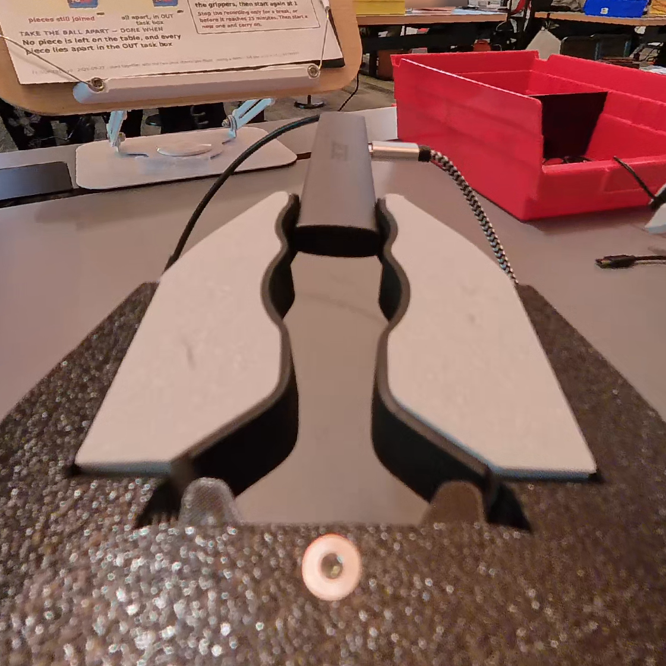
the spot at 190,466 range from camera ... 0.07 m
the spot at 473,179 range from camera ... 0.44 m
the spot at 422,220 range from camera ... 0.11 m
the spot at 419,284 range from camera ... 0.09 m
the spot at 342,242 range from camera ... 0.12 m
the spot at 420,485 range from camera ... 0.08 m
